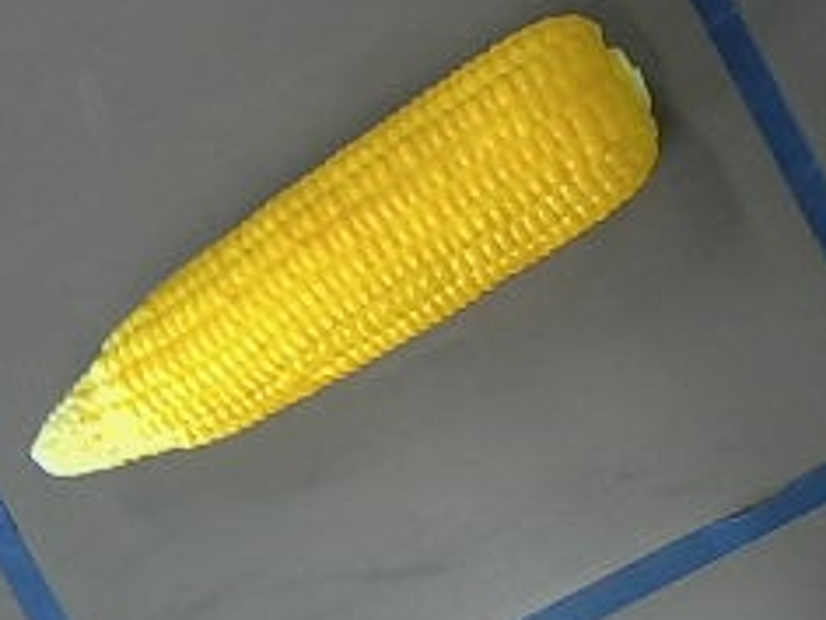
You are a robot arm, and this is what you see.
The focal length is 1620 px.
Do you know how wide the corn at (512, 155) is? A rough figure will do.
5cm
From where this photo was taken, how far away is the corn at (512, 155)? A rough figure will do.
38cm
